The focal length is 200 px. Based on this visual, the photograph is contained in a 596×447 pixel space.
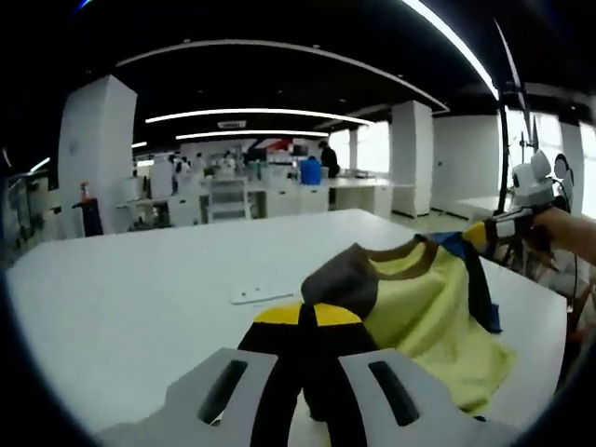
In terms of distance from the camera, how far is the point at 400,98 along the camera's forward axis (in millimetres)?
3404

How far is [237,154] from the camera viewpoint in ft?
18.135

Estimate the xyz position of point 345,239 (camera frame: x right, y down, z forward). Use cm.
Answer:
(13.4, 6.7, 67.4)

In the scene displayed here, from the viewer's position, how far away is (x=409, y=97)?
10.620 feet

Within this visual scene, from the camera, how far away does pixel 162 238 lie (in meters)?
0.660

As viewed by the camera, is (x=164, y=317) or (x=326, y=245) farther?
(x=326, y=245)

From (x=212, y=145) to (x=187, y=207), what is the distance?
4.318 m

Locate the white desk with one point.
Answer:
[122,298]

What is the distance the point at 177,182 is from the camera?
6.480 feet

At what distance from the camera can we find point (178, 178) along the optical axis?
195.0cm

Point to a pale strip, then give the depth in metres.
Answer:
(264, 293), 0.390 metres

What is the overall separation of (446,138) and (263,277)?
5.051m

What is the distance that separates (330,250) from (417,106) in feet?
14.224

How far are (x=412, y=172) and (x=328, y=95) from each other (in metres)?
2.488

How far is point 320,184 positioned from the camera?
2.602 metres

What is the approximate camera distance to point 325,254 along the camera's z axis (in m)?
0.568

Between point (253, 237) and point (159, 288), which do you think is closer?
point (159, 288)

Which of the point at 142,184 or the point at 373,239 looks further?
the point at 142,184

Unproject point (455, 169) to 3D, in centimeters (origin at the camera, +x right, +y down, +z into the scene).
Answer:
(340.8, -117.1, 344.8)
